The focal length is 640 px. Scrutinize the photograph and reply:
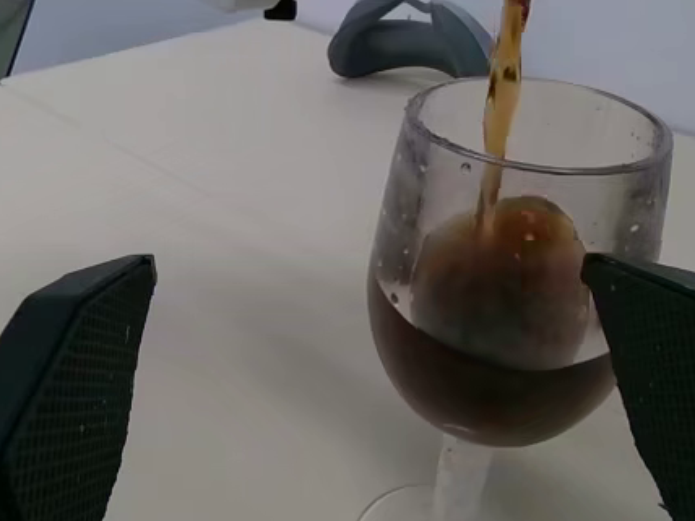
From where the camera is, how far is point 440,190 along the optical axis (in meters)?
0.15

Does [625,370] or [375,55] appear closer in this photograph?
[625,370]

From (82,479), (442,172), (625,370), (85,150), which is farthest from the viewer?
(85,150)

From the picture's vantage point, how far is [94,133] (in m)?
0.53

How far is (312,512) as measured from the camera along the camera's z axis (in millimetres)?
257

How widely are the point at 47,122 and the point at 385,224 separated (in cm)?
47.5

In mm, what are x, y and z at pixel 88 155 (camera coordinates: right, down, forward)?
(-208, -85, 496)

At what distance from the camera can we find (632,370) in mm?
95

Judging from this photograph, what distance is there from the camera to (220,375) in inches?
12.16

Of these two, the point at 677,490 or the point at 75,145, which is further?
the point at 75,145

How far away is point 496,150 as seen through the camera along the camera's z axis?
6.55 inches

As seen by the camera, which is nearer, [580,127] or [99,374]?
[99,374]

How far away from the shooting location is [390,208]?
0.555ft

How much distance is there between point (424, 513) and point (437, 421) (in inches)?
3.94

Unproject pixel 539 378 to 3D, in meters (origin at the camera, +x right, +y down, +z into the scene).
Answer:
(0.045, 0.027, 0.155)

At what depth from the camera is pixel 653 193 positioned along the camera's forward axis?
0.15 metres

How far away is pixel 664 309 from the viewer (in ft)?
0.28

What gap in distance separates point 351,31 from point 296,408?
0.44 metres

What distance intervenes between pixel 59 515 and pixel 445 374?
0.11 m

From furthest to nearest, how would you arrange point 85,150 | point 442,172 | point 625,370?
point 85,150 → point 442,172 → point 625,370

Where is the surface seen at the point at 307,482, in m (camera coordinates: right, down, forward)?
(-0.017, 0.090, 0.267)

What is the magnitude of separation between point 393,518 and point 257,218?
233 mm
